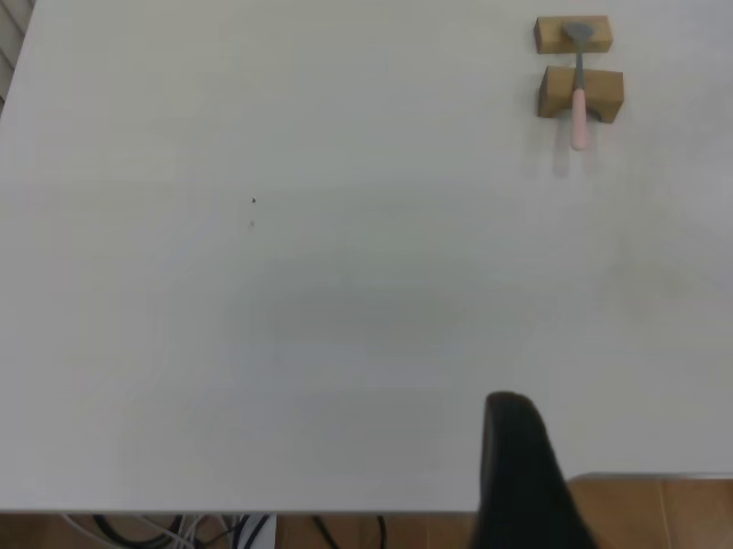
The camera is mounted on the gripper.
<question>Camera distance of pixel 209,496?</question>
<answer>46.3cm</answer>
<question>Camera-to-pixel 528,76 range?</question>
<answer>63.1cm</answer>
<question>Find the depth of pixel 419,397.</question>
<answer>49.2cm</answer>
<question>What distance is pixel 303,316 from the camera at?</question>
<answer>52.3cm</answer>
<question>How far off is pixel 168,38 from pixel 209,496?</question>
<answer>42.0cm</answer>
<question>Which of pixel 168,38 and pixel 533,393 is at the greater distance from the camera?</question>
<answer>Pixel 168,38</answer>
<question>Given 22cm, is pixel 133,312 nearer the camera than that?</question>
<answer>No</answer>
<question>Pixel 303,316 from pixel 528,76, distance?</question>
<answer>30.3cm</answer>
